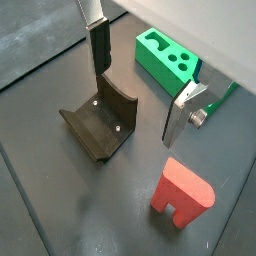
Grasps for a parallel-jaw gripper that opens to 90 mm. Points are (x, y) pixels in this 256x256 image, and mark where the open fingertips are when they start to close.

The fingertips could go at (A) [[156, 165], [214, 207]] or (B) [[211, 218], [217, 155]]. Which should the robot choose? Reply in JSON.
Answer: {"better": "A", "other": "slips"}

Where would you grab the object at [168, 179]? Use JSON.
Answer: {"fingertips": [[174, 229], [186, 162]]}

